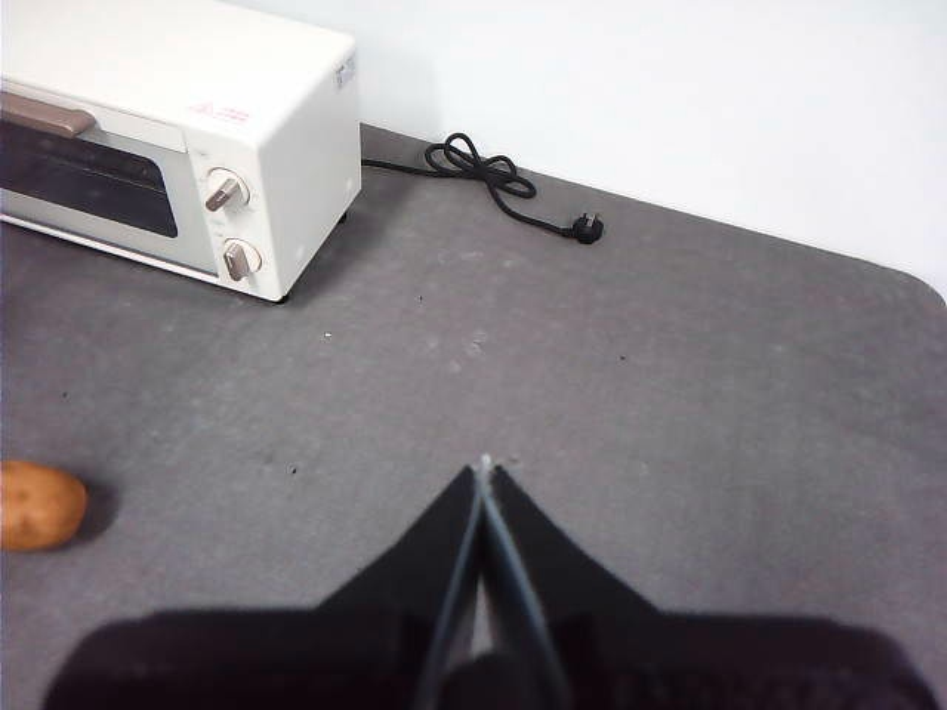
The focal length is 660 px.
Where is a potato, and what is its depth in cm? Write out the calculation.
Pixel: (45, 499)
Edge pixels: (43, 466), (43, 548)
Apparent size = 548 − 466 = 82 px
Physical size ≈ 5.7 cm
Distance from the camera = focal length × physical size / apparent size = 660 × 5.7 / 82 = 45.9 cm
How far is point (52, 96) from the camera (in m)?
0.527
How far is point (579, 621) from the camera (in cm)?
6.3
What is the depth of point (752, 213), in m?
0.865
